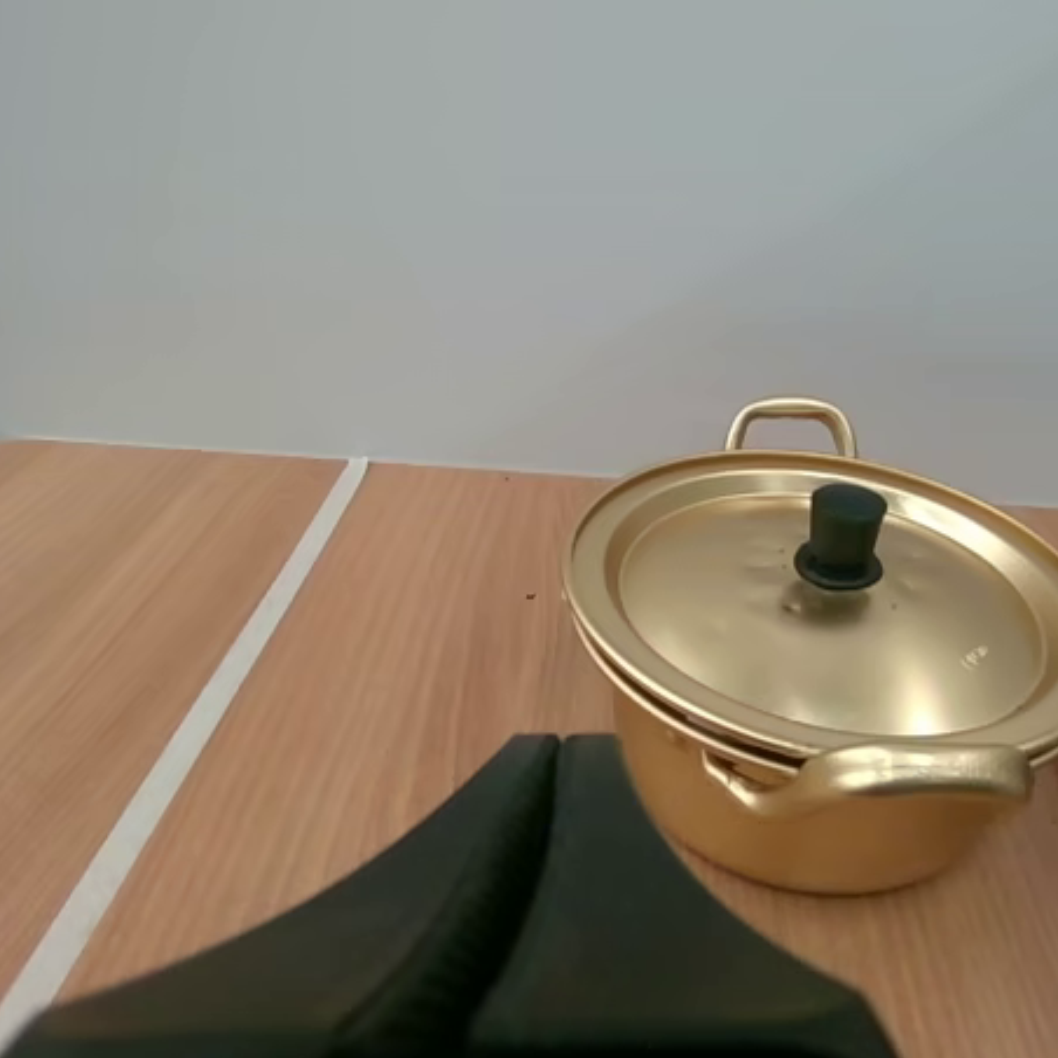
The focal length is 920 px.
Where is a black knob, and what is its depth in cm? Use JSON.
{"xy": [843, 534], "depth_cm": 27.0}
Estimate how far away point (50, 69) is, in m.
0.390
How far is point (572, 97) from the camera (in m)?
0.396
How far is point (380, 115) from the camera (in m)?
0.400
